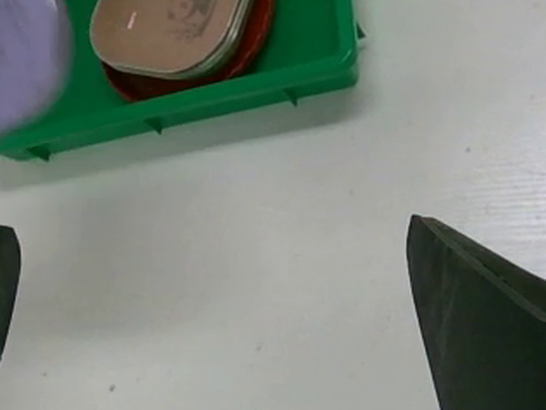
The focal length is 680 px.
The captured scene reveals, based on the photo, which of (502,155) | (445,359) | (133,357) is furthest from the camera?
(133,357)

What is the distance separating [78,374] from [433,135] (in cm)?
33.5

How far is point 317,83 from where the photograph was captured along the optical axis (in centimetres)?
50.7

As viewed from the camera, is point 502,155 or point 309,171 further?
point 309,171

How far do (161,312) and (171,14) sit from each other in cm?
25.3

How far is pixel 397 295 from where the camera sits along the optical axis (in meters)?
0.470

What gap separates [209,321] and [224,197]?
0.317 ft

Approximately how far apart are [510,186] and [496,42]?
0.356 ft

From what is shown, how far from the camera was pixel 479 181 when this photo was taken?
467 mm

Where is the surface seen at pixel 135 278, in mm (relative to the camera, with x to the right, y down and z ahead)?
(-113, 59, 556)

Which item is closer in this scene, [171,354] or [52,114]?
[171,354]

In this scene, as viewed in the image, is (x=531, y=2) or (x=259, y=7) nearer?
(x=531, y=2)

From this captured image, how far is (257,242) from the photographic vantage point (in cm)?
52.2

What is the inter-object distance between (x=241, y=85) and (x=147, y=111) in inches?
3.22

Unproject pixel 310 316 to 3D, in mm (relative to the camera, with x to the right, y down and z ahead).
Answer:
(26, 77, 490)

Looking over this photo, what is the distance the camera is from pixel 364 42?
1.738 feet

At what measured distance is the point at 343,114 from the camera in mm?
521

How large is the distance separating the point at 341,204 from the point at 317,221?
22mm

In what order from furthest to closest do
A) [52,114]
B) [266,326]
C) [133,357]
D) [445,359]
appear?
[52,114] → [133,357] → [266,326] → [445,359]

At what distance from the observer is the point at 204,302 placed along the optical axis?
0.526 meters

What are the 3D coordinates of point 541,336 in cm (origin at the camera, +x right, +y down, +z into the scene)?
(3.3, 1.6, 8.8)

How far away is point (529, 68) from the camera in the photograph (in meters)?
0.474

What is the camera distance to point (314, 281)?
0.495 m
